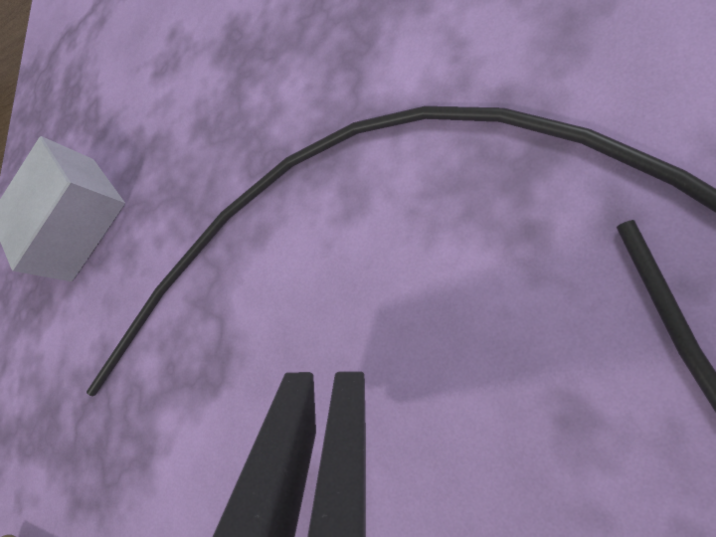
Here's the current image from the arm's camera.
Prompt: Please report the distance between the lens and the block at [56, 212].
Response: 19.1 centimetres

Prompt: What distance is there between the block at [56, 212] and point [518, 444]?
Response: 21.1 centimetres

Prompt: Need depth of point [322, 280] from the camera.
Response: 14.7 centimetres

Prompt: Can you tell if point [179, 274] is more than 9.7 centimetres away from the camera? Return a boolean.
Response: true

